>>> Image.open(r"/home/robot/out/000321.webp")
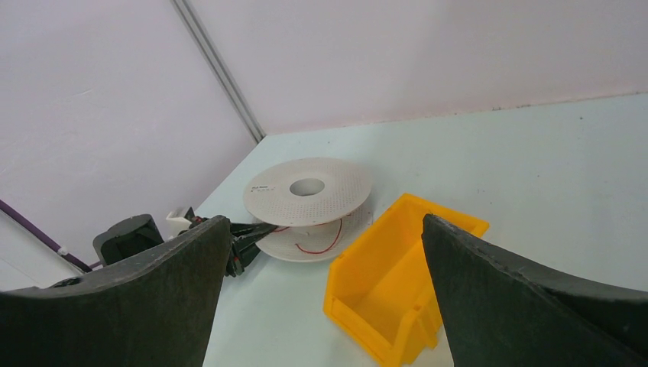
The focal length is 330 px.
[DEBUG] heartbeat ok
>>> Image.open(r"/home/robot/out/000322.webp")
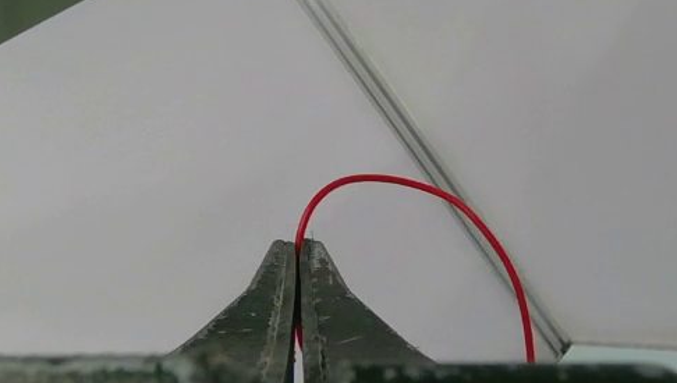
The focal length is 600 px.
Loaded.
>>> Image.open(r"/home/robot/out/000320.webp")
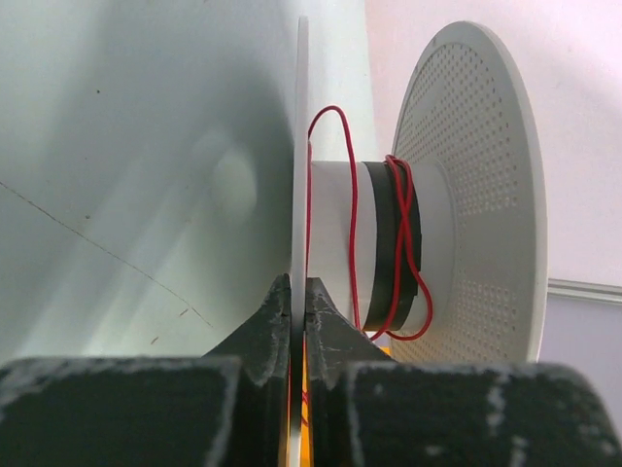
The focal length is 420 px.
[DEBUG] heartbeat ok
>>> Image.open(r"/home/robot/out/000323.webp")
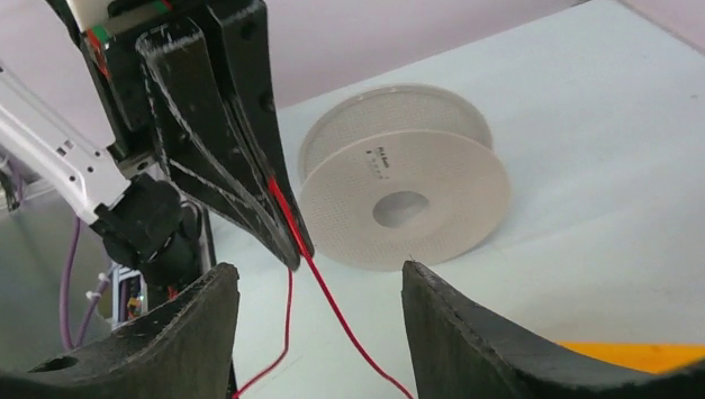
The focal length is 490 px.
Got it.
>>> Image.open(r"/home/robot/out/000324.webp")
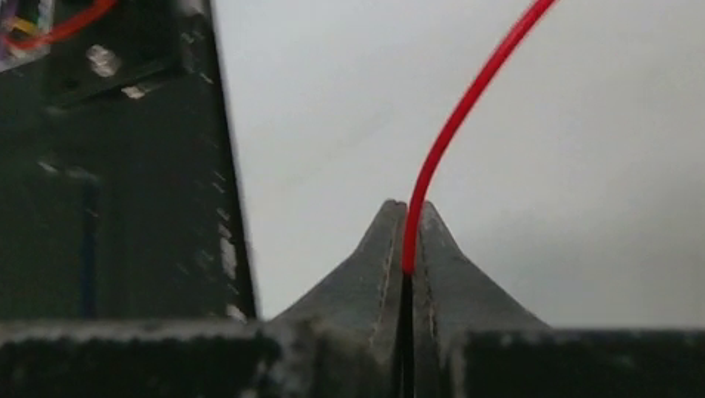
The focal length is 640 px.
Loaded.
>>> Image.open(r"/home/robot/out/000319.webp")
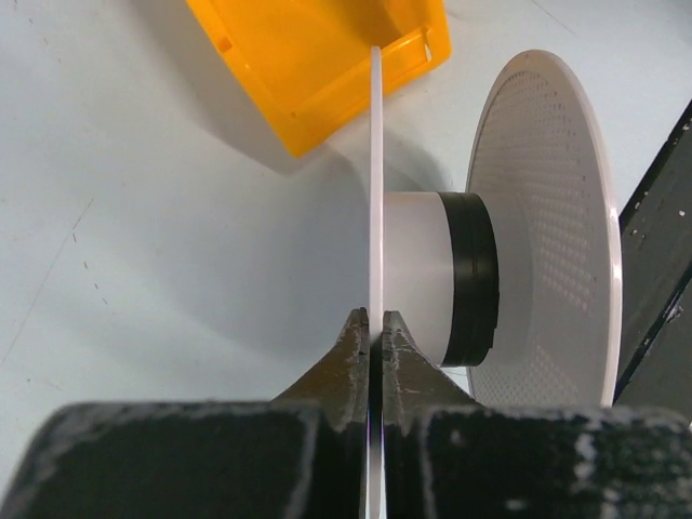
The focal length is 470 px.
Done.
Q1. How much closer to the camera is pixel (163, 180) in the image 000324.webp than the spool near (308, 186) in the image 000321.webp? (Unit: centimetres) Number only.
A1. 25.5

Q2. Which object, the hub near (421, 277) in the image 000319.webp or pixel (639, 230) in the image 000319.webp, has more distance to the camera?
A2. pixel (639, 230) in the image 000319.webp

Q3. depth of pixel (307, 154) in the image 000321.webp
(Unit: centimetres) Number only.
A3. 80.4

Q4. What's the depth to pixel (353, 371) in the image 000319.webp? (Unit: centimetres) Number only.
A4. 9.3

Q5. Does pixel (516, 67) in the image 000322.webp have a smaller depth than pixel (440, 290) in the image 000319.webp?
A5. no

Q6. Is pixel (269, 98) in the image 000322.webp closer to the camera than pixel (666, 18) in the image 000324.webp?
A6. no

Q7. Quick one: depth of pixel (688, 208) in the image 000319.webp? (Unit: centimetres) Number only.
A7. 31.1

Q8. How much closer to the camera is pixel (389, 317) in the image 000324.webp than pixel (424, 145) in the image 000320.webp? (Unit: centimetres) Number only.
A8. 10.3

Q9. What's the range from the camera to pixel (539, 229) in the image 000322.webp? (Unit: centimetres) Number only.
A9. 97.7

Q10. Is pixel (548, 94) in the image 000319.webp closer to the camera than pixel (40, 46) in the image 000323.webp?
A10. yes

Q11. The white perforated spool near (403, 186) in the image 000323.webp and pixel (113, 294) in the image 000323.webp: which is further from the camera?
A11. pixel (113, 294) in the image 000323.webp

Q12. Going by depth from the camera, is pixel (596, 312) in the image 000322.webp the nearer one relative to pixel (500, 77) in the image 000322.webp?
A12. no

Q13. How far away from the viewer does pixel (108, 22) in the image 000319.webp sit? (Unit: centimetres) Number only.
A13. 31.6

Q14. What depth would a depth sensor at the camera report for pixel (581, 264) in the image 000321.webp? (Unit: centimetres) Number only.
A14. 35.4

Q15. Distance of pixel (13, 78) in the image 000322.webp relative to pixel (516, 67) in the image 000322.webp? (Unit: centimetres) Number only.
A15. 69.1

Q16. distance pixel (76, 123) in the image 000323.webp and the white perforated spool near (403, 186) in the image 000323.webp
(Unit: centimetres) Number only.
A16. 57.9

